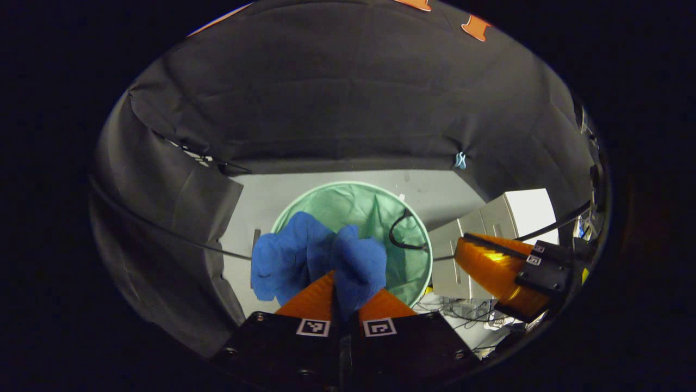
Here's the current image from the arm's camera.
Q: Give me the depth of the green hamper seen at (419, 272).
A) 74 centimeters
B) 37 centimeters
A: B)
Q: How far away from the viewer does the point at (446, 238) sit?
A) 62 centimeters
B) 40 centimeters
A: A)
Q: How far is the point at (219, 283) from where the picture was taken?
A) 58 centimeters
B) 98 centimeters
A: A)
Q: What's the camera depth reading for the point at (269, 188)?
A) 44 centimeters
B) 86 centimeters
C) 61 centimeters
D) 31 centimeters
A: B)
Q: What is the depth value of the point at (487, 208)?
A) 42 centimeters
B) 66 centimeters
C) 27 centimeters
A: A)
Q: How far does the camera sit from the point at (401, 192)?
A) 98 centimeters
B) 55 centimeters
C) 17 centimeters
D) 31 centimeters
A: A)
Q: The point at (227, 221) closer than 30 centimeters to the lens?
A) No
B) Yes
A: A)
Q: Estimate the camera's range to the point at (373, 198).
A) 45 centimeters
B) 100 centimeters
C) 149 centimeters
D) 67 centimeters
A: A)
